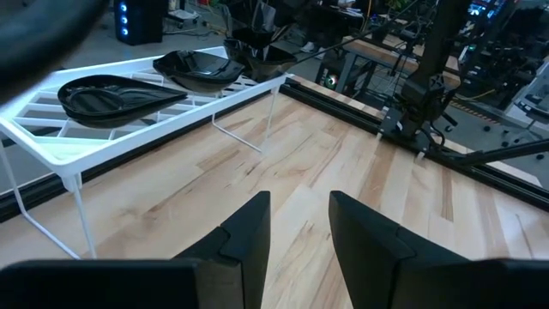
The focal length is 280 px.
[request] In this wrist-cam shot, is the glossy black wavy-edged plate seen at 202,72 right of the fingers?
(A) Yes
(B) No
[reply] (B)
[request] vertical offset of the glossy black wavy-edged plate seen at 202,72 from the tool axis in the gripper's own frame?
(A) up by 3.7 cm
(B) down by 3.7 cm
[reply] (A)
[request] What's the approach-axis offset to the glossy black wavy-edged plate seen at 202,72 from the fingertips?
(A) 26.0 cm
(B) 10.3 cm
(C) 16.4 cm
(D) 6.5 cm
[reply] (A)
